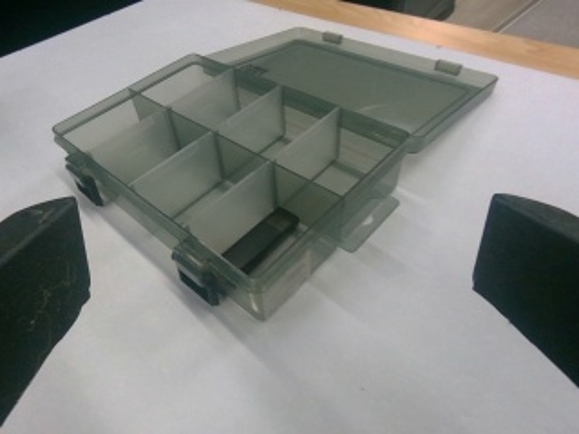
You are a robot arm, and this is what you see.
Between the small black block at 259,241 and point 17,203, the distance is 0.183m.
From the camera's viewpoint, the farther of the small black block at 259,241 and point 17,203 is point 17,203.
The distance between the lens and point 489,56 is 0.399m.
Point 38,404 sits 0.170m from the camera.
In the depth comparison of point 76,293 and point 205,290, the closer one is point 76,293.
